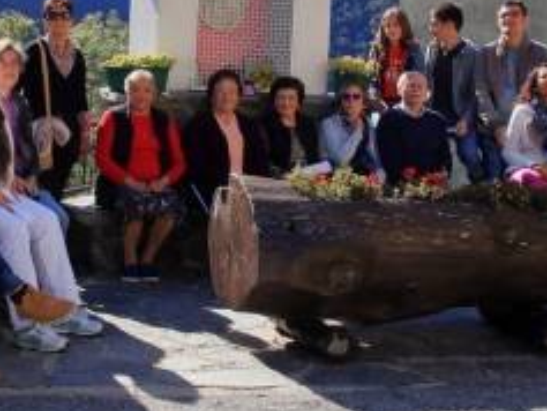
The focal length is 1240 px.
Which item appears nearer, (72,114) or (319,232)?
(319,232)

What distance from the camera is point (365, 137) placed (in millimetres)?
8276

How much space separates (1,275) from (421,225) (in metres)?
2.10

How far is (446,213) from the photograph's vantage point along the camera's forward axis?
6394 millimetres

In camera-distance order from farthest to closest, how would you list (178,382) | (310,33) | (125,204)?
1. (310,33)
2. (125,204)
3. (178,382)

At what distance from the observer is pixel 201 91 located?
29.8 ft

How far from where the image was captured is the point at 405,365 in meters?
6.20

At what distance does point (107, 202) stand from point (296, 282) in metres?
2.44

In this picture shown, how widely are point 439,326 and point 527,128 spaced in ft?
5.70

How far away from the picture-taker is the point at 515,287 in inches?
259

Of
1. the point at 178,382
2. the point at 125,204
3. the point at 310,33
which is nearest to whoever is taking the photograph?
the point at 178,382

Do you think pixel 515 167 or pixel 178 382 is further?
pixel 515 167

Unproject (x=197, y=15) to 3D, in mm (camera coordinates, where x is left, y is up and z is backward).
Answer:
(560, 1414, -9145)

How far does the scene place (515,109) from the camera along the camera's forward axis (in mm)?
8180

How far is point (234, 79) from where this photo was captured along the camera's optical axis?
8.04 meters

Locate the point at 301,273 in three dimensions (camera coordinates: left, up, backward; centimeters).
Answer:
(-13, -32, -594)

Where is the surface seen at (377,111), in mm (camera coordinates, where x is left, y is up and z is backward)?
(-728, 666, -8909)

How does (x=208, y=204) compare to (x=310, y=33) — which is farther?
(x=310, y=33)

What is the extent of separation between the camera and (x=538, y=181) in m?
7.75

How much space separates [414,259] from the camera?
246 inches

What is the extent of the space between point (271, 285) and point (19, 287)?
119cm

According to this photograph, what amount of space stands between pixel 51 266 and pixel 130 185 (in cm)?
173

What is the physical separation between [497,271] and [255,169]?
80.8 inches
